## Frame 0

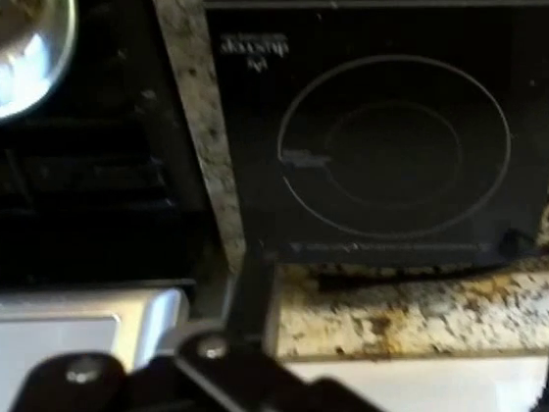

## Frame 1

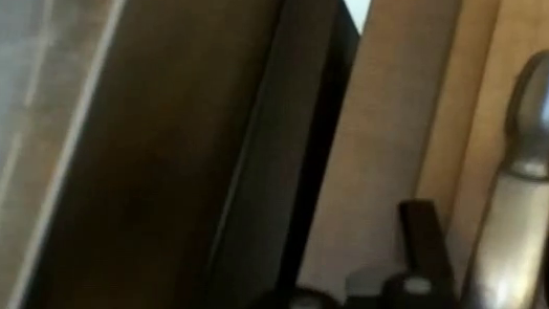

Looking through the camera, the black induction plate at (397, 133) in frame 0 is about 0.614 m away.
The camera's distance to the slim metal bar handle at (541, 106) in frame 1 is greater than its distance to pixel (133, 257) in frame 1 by 0.033 m.
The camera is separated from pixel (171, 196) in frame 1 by 0.138 m.
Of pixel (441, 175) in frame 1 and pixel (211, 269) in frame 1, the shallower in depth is pixel (211, 269) in frame 1.
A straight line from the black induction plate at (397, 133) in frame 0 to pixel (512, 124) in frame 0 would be 0.098 m long.
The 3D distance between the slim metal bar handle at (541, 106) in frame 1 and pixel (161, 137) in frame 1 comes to 0.084 m.
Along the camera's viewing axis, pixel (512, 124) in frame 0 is 0.600 m out.
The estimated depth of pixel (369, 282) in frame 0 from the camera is 0.836 m.
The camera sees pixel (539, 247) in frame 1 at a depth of 0.144 m.
